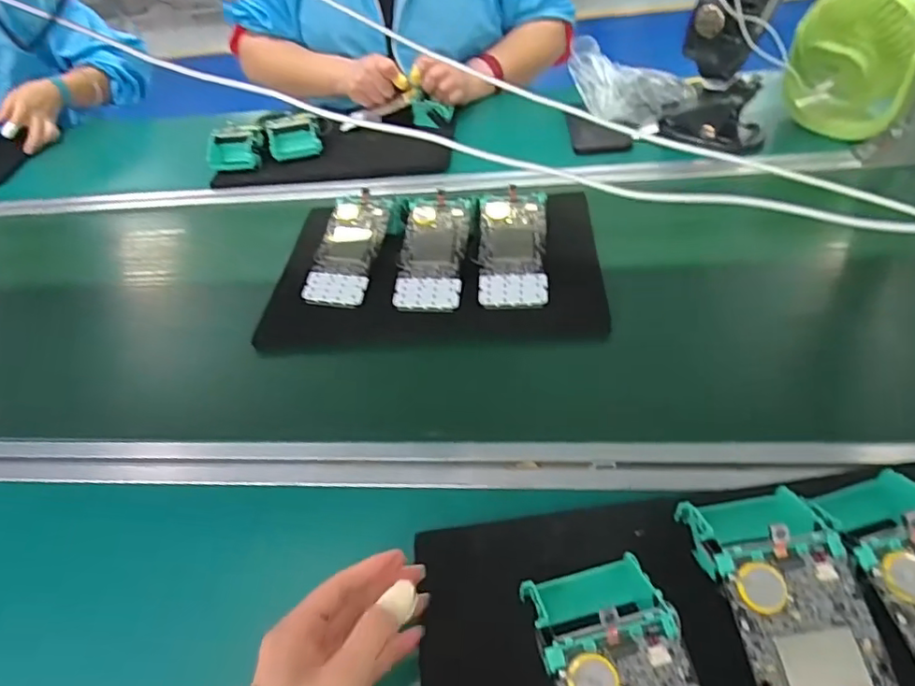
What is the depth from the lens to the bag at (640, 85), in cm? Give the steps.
Opposite edges: (572, 43), (695, 98)
Actual size parallel to the image plane ~ 18.9 cm
Size in the image = sqrt((695 - 572)**2 + (98 - 43)**2) = 135 px
Focal length ~ 580 px
Distance from the camera = focal length * actual size / size in the image = 580 * 18.9 / 135 = 81.2 cm
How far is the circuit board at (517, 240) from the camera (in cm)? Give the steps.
Opposite edges: (511, 186), (514, 308)
Actual size parallel to the image plane ~ 12.6 cm
Size in the image = sqrt((514 - 511)**2 + (308 - 186)**2) = 122 px
Distance from the camera = focal length * actual size / size in the image = 580 * 12.6 / 122 = 59.9 cm
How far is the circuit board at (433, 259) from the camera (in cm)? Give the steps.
Opposite edges: (442, 192), (424, 312)
Actual size parallel to the image plane ~ 12.7 cm
Size in the image = sqrt((442 - 424)**2 + (312 - 192)**2) = 121 px
Distance from the camera = focal length * actual size / size in the image = 580 * 12.7 / 121 = 60.9 cm
